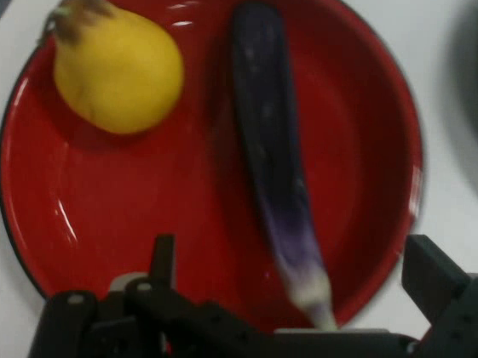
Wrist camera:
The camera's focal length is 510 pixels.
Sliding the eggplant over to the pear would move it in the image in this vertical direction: up.
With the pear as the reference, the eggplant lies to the right in the picture.
